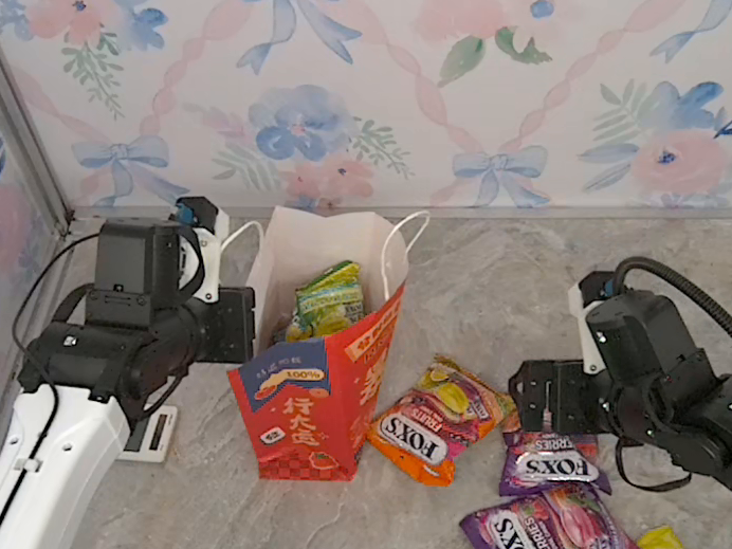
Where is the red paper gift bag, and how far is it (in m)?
(329, 282), 0.909 m
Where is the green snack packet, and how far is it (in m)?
(331, 302), 0.916 m
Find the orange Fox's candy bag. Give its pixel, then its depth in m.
(423, 431), 0.949 m
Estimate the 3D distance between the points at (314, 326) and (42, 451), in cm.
44.3
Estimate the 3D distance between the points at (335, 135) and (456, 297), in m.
0.296
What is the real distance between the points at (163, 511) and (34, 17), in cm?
64.4
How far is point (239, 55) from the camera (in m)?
1.063
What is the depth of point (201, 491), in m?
0.943
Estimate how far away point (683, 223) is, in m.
1.227
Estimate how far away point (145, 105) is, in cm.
111.5
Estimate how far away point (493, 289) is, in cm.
115.3
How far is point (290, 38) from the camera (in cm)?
104.6
